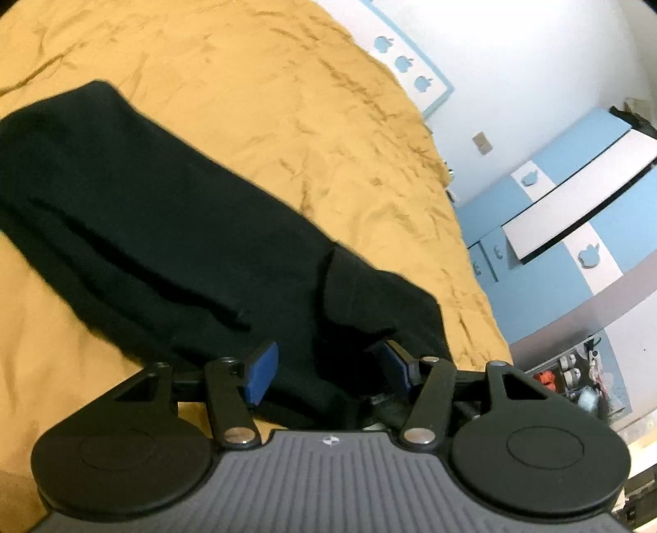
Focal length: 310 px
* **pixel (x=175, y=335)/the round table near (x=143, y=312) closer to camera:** not in this picture
* **mustard-yellow bedspread position in the image:** (x=255, y=94)
